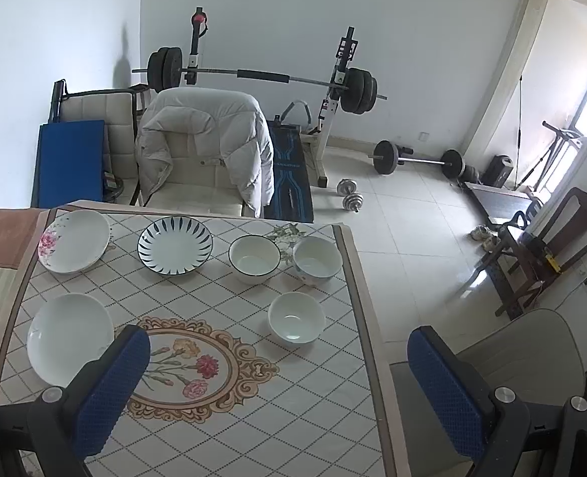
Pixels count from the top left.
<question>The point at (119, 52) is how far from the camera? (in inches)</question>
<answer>Looks like 59.3 in.</answer>
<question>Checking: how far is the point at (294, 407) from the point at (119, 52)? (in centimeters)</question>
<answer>My estimate is 213.2 cm.</answer>
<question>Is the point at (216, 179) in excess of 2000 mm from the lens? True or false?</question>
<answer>false</answer>
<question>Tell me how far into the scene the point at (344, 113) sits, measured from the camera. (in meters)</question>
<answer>Estimated at 2.437 m.</answer>
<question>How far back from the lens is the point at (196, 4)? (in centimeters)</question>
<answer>163.9 cm, roughly.</answer>
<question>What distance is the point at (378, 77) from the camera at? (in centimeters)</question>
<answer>219.7 cm or so.</answer>
